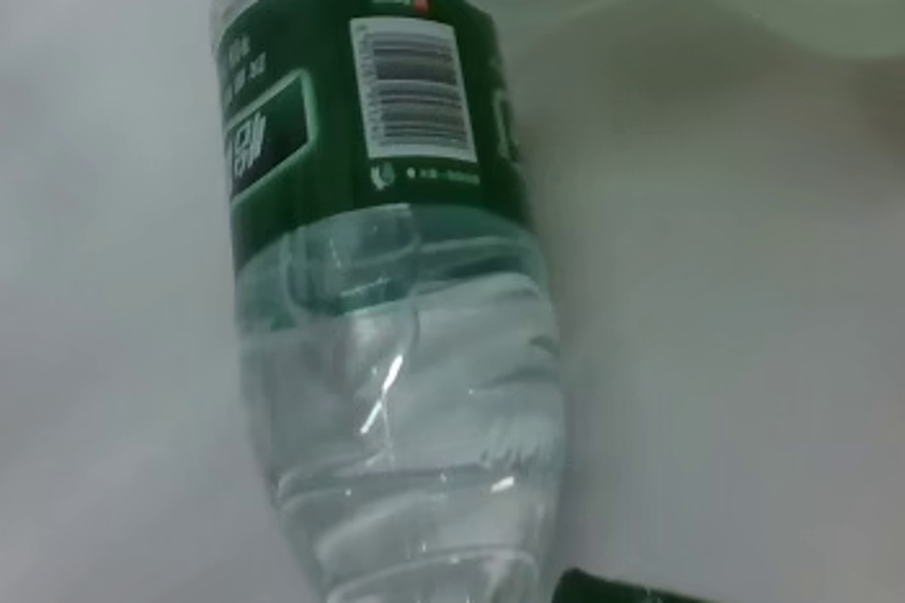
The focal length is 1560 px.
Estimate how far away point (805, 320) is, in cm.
31.2
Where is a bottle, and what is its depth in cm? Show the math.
Location: (393, 302)
Edges: (242, 355), (556, 329)
Apparent span = √((556 - 242)² + (355 - 329)²) = 315 px
Physical span ≈ 5.8 cm
Distance = focal length · physical span / apparent span = 1560 · 5.8 / 315 = 28.7 cm
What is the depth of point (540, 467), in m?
0.27
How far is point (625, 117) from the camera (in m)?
0.34
